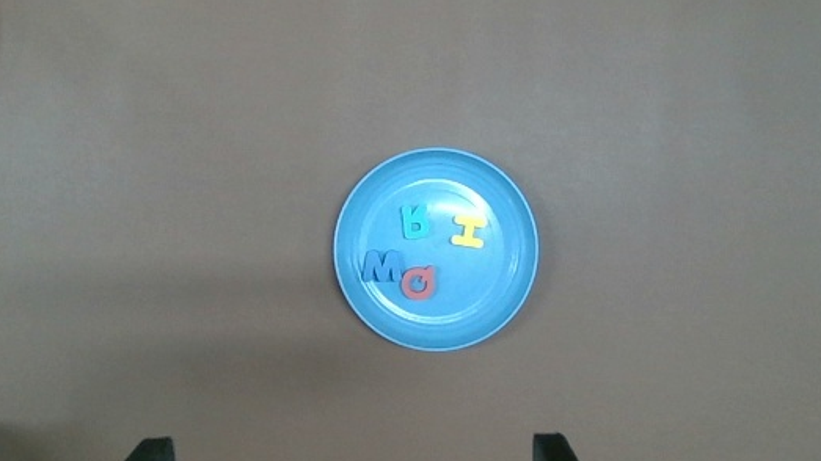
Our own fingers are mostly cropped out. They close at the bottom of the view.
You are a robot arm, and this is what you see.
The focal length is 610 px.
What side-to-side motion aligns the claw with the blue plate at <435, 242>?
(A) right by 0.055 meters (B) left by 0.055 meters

(A) right by 0.055 meters

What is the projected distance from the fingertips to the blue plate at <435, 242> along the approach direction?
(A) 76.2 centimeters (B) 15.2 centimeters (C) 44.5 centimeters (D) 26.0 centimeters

(C) 44.5 centimeters

